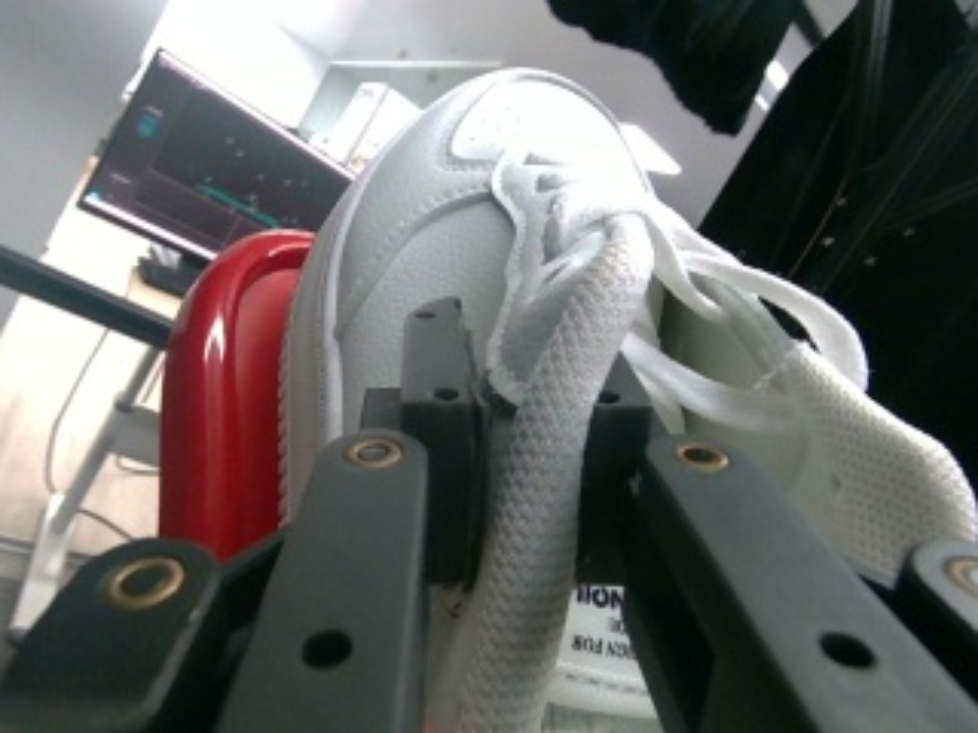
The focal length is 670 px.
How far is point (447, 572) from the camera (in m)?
0.09
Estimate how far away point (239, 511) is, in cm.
16.2
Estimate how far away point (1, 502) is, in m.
1.64
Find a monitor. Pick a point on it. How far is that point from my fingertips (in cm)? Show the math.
Where the fingertips would meet: at (484, 337), depth ≈ 10.8 cm
Monitor: at (206, 175), depth ≈ 144.0 cm
Ahead = object depth − fingertip depth = 144.0 − 10.8 = 133.2 cm
Right of the fingertips ≈ -54.8 cm
Down from the fingertips ≈ -41.3 cm
Distance = √(ahead² + right² + down²) = √(133.2² + (-54.8)² + (-41.3)²) = 149.8 cm
